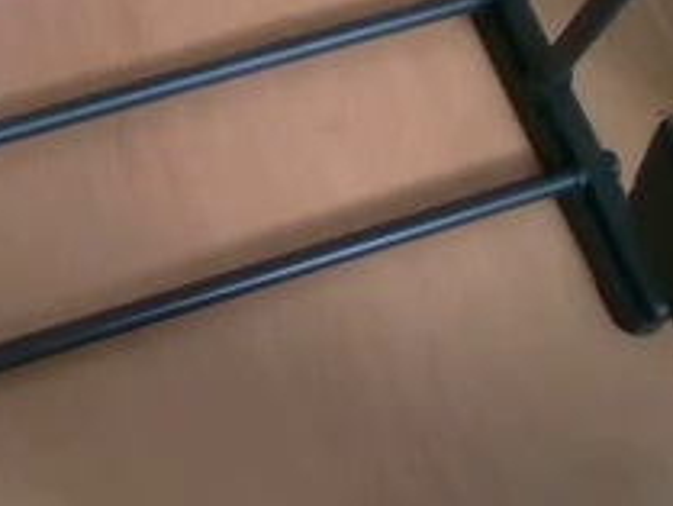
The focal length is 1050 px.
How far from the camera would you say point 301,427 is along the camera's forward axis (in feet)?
2.453

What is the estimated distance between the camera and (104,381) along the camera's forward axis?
73.3 centimetres

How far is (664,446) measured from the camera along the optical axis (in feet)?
2.586

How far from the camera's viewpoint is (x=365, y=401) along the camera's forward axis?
0.762 meters

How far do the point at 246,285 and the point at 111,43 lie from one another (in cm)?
23.0

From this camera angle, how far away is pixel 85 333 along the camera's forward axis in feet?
2.388

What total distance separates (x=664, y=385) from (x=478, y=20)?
31.6 cm

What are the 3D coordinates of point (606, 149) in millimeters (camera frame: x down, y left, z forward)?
(-78, -198, 828)

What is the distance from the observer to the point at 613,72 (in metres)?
0.890

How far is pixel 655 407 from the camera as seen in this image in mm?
797

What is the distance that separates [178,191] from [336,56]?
0.571ft

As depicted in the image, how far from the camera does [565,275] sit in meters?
0.819

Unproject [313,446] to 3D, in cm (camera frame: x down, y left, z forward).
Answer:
(13.4, 1.9, 74.5)

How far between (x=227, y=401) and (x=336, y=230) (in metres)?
0.154

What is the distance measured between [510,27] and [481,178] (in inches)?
4.95

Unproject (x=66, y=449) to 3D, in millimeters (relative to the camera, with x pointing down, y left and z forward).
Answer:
(136, 188, 713)

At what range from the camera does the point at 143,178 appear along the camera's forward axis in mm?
787

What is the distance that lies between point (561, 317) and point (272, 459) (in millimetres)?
239
